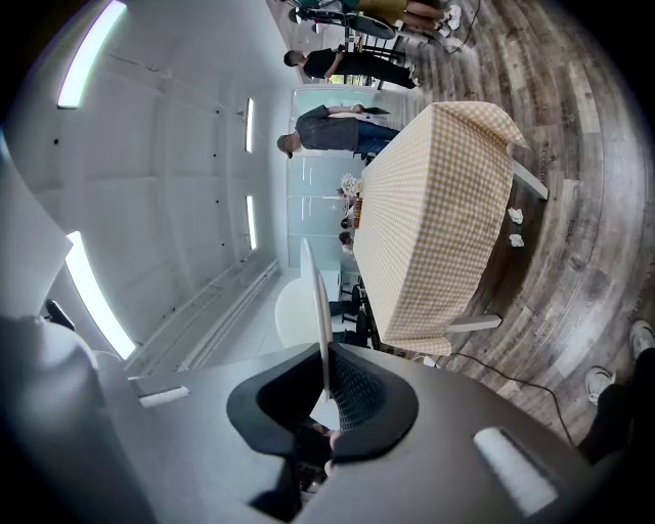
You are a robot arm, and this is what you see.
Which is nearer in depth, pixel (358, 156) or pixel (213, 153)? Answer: pixel (213, 153)
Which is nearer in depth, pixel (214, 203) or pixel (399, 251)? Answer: pixel (399, 251)
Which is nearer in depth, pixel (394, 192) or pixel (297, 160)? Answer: pixel (394, 192)
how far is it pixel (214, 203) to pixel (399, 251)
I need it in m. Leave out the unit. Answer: 3.94
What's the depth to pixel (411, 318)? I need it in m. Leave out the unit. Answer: 0.51
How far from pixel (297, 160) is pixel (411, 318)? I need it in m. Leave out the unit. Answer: 4.34
